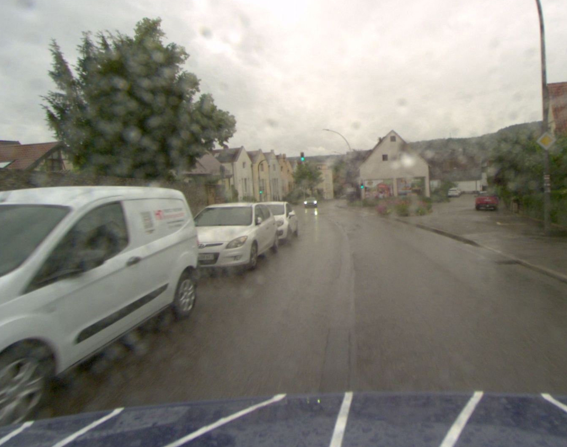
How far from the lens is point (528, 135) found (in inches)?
705

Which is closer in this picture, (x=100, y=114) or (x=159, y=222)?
(x=159, y=222)

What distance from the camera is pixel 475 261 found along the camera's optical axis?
868 cm

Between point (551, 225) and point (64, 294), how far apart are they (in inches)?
633

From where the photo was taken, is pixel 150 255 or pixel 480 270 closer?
pixel 150 255

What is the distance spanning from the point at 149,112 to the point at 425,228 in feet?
38.6

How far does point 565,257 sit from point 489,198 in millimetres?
23642

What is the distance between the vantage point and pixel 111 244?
4.29 metres

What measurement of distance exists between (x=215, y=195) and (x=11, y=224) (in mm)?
14680

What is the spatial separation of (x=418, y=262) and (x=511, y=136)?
11295mm

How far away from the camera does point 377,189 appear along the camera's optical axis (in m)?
48.1

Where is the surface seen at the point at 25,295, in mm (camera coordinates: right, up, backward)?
(-1787, -500, -3156)

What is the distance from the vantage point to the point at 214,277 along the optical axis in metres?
8.82

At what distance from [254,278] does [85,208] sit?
4.74m

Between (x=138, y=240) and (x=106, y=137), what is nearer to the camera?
(x=138, y=240)

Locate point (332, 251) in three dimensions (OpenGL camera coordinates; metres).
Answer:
(1.60, -0.84, -11.74)

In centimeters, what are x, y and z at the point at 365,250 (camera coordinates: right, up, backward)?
(253, -80, -1128)

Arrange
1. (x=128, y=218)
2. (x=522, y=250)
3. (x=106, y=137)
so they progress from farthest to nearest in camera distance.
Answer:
(x=106, y=137)
(x=522, y=250)
(x=128, y=218)

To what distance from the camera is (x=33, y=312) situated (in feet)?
10.6

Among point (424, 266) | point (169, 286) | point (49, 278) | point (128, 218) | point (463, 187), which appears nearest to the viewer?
point (49, 278)

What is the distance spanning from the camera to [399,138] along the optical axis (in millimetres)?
46886

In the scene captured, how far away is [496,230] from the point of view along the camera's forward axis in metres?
13.3

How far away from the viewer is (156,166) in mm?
15830
